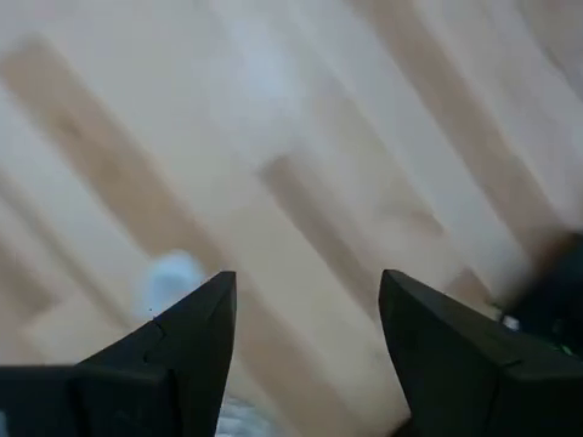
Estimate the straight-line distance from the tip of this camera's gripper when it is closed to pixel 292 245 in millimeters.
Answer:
173

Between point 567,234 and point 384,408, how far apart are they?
215 millimetres

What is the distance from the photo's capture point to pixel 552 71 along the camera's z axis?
0.336m

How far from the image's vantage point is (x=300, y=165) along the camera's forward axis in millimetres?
282

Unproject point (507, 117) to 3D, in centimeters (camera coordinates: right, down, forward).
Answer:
(17.4, -8.2, 32.6)

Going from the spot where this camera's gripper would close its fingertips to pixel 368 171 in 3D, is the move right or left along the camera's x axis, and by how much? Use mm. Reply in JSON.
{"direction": "right", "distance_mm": 52}

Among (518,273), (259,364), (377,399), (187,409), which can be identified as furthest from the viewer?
(518,273)

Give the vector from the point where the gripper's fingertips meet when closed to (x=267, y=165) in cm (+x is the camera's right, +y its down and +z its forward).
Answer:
(-2.2, -5.6, 16.7)

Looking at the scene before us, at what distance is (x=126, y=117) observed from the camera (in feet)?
0.821

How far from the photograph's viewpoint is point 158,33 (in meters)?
0.253

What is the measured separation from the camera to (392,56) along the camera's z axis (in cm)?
29.8

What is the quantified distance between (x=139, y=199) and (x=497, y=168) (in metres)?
0.277

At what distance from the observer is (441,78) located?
1.016ft

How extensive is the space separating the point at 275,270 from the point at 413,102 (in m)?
0.164

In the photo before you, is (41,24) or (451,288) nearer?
(41,24)

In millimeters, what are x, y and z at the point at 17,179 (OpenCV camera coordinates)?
(-169, -24, 234)

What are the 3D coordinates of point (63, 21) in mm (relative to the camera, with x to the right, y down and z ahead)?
(-142, -123, 238)

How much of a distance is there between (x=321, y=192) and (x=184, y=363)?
23.4 centimetres

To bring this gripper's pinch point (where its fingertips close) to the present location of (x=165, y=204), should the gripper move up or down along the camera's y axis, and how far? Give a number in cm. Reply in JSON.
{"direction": "up", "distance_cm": 2.8}

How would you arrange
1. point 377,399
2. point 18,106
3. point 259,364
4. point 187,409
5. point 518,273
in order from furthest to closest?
1. point 518,273
2. point 377,399
3. point 259,364
4. point 18,106
5. point 187,409

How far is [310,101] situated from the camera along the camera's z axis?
0.283m

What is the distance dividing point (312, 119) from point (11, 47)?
196 millimetres

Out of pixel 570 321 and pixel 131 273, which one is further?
pixel 570 321

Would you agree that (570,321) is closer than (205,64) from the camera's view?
No

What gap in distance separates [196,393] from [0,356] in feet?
0.794

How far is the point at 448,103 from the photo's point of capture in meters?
0.312

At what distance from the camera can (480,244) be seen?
32.3 centimetres
